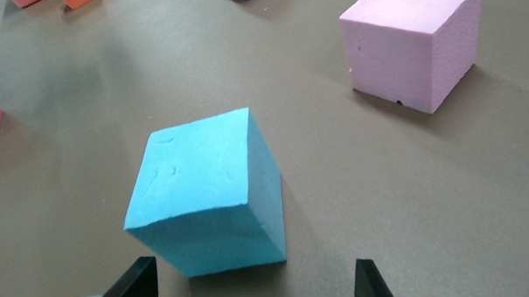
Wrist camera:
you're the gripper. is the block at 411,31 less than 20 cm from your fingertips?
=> yep
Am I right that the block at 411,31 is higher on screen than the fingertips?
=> yep
